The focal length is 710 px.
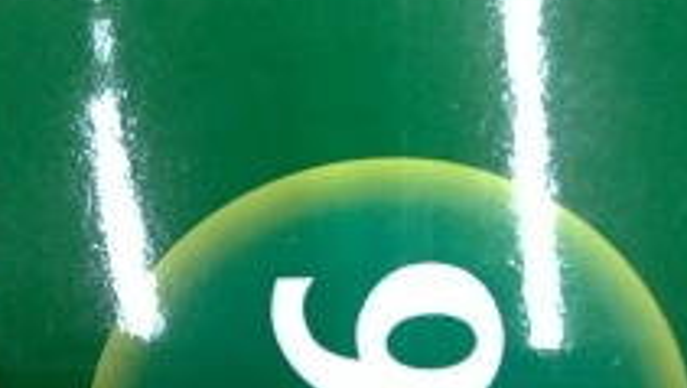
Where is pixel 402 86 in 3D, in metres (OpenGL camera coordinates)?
(0.005, 0.010, -0.065)

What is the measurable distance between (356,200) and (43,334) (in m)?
0.033

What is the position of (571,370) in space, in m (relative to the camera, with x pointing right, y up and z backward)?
(0.022, -0.017, -0.068)

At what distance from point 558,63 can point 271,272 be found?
0.032 metres

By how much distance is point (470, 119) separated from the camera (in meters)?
0.066

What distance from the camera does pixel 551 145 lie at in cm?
6.7

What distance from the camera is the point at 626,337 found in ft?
0.224

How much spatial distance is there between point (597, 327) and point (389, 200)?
0.076 ft

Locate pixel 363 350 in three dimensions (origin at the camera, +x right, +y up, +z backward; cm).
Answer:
(0.2, -1.5, -6.7)

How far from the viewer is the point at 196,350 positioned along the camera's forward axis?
0.217 feet

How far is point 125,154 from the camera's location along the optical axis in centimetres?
6.5

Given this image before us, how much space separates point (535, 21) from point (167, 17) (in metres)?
0.033

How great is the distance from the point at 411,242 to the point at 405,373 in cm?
1.2

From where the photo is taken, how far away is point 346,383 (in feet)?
0.219

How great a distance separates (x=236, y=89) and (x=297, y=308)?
0.021 m

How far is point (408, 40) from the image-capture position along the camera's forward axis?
6.5cm

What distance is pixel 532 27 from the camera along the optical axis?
0.215ft

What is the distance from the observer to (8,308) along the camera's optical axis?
0.066 meters
